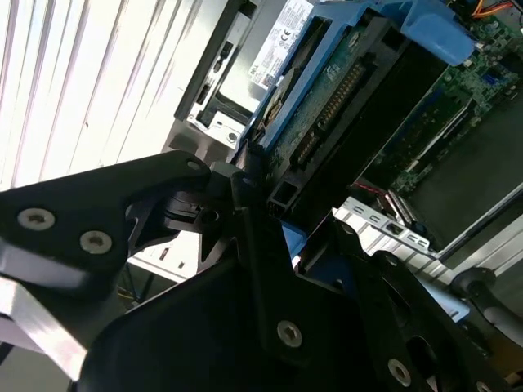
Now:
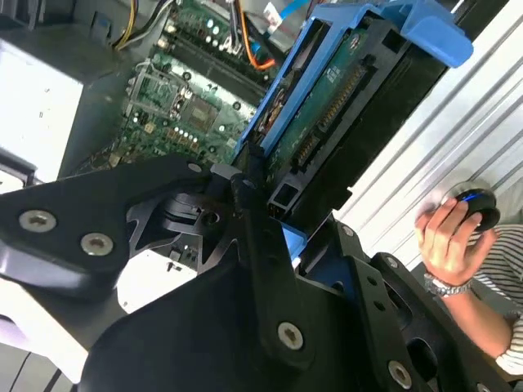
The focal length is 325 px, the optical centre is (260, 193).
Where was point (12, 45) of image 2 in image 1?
out of view
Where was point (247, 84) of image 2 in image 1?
hidden
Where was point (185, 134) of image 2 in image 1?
hidden
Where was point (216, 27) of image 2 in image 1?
out of view
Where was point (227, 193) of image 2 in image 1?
moved
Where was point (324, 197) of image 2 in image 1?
moved
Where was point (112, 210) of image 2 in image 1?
on the gripper
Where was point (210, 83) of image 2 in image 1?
hidden
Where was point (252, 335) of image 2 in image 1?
on the gripper
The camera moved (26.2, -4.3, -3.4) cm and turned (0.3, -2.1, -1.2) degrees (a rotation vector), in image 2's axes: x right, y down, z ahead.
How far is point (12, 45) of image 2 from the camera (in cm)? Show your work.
Same point in image 1: out of view, so can't triangulate
Depth by eye ≈ 28.1 cm
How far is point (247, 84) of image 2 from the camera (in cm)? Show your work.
Same point in image 1: hidden, so can't triangulate
Depth by eye ≈ 41.1 cm
